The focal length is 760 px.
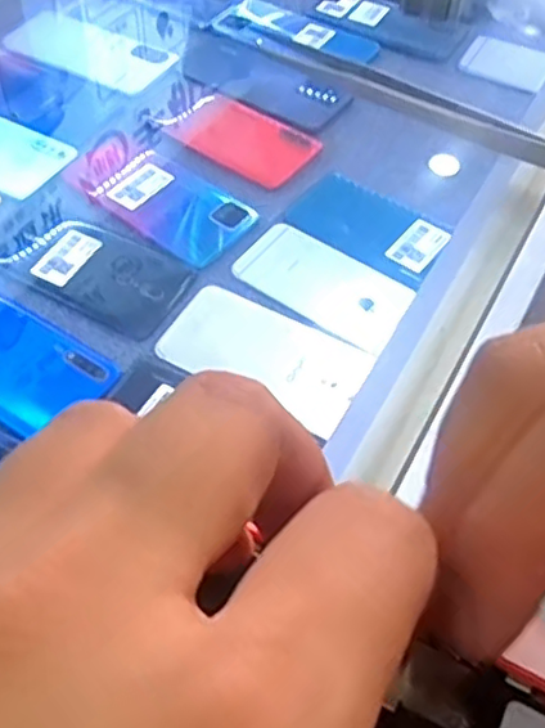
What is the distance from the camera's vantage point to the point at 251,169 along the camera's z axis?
24.51 inches

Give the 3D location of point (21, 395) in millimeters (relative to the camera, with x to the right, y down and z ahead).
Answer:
(-163, 20, 489)

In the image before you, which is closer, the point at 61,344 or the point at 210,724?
the point at 210,724

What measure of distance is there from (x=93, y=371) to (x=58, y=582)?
0.43 metres

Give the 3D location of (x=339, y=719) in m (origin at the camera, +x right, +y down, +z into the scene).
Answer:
(0.006, 0.033, 0.072)

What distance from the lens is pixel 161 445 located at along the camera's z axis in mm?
94

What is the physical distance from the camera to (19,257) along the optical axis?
553 millimetres

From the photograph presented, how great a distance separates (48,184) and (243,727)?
589 mm

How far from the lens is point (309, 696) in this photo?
7.2cm

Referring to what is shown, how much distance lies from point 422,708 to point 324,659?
2.54 inches

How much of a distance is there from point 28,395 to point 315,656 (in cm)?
44.3

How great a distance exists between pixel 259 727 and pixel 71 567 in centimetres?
2.5

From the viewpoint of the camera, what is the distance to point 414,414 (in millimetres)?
180

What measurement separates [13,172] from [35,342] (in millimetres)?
176

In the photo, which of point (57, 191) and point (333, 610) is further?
point (57, 191)

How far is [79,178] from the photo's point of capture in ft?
1.98

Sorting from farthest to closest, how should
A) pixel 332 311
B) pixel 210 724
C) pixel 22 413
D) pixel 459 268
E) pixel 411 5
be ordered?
1. pixel 332 311
2. pixel 22 413
3. pixel 411 5
4. pixel 459 268
5. pixel 210 724

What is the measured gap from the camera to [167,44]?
69.9cm

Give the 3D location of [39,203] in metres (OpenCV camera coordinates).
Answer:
(-0.184, -0.126, 0.586)

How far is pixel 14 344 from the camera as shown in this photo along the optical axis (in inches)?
20.10

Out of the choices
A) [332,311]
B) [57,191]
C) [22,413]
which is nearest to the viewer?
[22,413]

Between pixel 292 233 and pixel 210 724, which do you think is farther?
pixel 292 233

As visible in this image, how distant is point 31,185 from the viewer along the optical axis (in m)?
0.60
